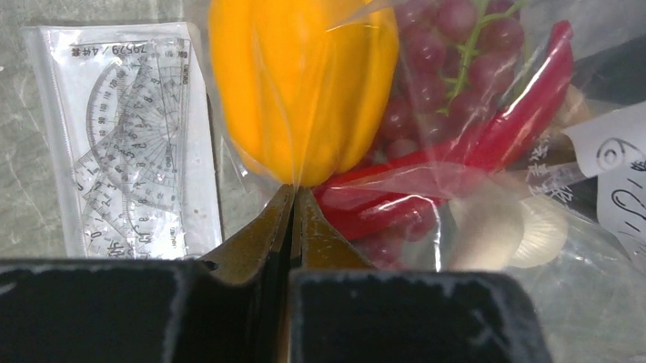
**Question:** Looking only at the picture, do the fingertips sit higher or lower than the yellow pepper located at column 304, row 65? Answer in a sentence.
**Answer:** In the picture, the fingertips appear lower than the yellow pepper located at column 304, row 65.

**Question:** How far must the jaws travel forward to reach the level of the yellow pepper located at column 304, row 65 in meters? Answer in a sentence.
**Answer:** That'd be 0.022 m.

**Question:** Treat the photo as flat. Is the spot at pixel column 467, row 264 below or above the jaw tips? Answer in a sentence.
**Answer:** In the photo, the spot at pixel column 467, row 264 is below the jaw tips.

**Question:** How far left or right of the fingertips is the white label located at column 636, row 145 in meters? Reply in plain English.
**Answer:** 0.111 m right to line up with the white label located at column 636, row 145.

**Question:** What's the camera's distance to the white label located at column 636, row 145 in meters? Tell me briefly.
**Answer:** About 0.126 m from the camera.

